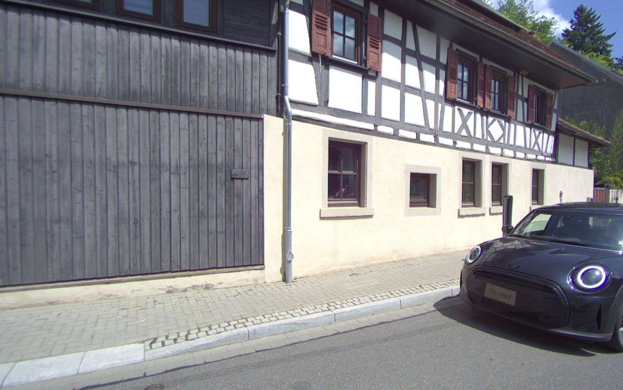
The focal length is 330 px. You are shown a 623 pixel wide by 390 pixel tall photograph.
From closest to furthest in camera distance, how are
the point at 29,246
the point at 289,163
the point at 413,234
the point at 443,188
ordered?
the point at 29,246, the point at 289,163, the point at 413,234, the point at 443,188

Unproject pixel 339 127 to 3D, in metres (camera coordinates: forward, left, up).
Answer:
(6.25, -0.53, 1.22)

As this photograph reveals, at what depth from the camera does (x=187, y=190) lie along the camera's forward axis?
4718 mm

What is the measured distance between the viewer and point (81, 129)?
13.9 feet

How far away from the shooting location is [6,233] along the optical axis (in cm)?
395

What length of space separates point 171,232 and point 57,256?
132 centimetres

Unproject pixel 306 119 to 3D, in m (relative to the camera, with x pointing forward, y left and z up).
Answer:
(5.69, 0.08, 1.24)

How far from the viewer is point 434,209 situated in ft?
24.6

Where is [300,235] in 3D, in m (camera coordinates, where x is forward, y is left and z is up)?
(5.51, 0.18, -0.65)

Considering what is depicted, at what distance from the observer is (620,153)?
17.7 m

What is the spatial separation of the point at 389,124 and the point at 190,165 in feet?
13.8

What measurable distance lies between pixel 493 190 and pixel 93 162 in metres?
10.2

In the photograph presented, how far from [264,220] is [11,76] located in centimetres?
356

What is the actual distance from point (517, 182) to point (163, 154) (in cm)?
1017

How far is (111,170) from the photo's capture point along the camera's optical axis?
4.35 metres

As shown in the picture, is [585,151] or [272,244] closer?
[272,244]

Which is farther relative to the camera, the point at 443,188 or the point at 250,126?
the point at 443,188

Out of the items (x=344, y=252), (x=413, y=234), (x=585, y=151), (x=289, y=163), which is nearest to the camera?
(x=289, y=163)

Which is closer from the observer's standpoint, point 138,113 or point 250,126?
point 138,113

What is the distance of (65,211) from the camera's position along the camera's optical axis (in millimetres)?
4211

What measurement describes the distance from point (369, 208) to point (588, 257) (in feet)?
11.2

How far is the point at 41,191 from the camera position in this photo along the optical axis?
408cm

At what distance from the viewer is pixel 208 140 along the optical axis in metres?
4.84
